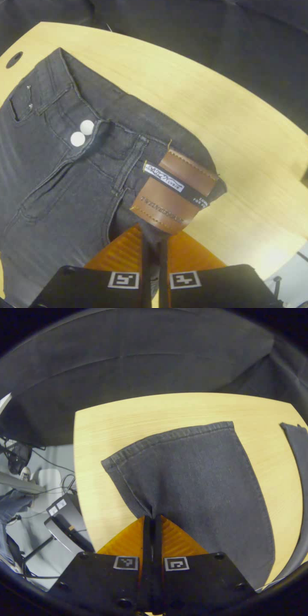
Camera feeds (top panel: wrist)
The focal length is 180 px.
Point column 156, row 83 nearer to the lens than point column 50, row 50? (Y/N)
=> Y
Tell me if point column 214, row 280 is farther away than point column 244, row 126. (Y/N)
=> N
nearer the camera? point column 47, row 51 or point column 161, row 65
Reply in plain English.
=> That would be point column 161, row 65.
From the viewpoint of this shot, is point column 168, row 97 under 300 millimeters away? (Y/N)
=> Y
